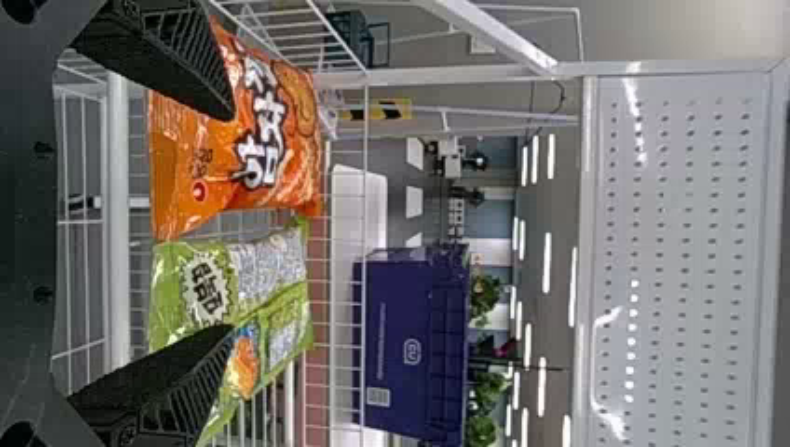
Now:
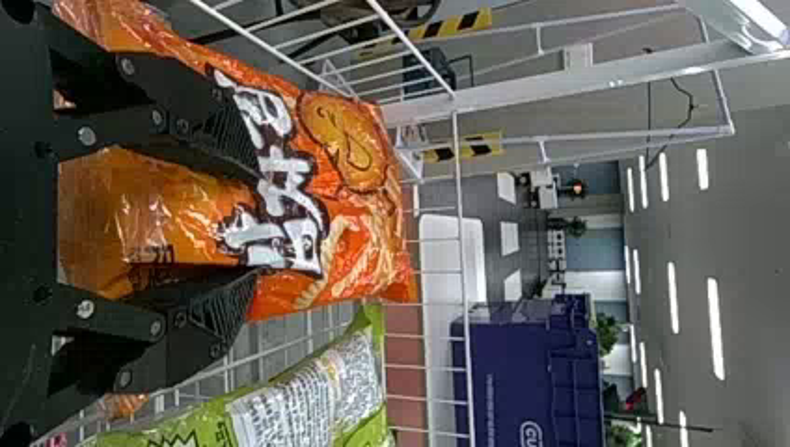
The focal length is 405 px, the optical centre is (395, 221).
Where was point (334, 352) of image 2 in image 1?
[279, 236]
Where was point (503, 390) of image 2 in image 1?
[393, 315]
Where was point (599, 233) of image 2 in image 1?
[494, 204]
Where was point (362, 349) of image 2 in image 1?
[295, 238]
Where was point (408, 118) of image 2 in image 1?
[329, 84]
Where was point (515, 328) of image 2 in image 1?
[407, 265]
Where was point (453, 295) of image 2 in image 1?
[355, 237]
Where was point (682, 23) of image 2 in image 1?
[562, 25]
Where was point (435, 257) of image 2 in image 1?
[343, 206]
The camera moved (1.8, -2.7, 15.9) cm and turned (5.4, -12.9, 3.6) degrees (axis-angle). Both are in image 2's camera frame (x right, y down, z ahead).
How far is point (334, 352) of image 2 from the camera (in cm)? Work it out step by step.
Match in image 1: (279, 236)
Lens distortion: small
Without the rotation = (279, 236) rotated by (-5.4, 12.9, -3.6) degrees = (375, 278)
Disparity in y = 278 - 352 = -74 px
Pixels from centre = 278 - 221 = 57 px
Depth = (focal length * move down - pixels from centre * move ahead) / disparity = (405 * (-2.7) - 57 * 15.9) / (-74) = (-1093.5 - 906.3) / (-74) = -1999.8 / (-74) = 27.0 cm
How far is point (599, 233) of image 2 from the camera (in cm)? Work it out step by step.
Match in image 1: (494, 204)
Lens distortion: small
Without the rotation = (494, 204) rotated by (-5.4, 12.9, -3.6) degrees = (598, 233)
Disparity in x = 598 - 599 = -1 px, too small to triangulate
Depth: about 884.5 cm
